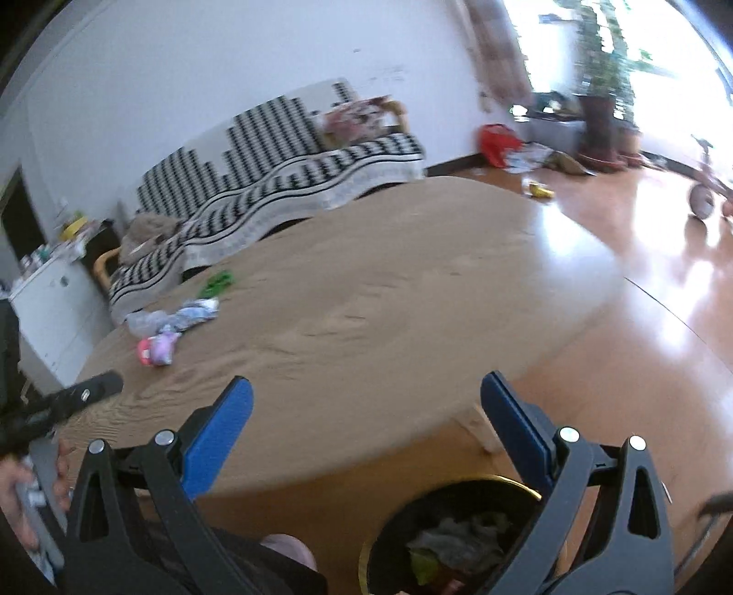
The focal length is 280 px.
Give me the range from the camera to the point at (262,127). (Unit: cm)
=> About 133.0 centimetres.
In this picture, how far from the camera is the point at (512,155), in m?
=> Its depth is about 1.848 metres.
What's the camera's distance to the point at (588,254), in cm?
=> Maybe 26.2 centimetres.
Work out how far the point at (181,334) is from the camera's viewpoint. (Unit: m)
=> Roughly 0.412 metres from the viewpoint.
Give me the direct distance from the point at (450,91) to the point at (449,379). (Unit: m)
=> Just about 2.299 metres.
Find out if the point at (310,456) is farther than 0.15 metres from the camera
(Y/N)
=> Y
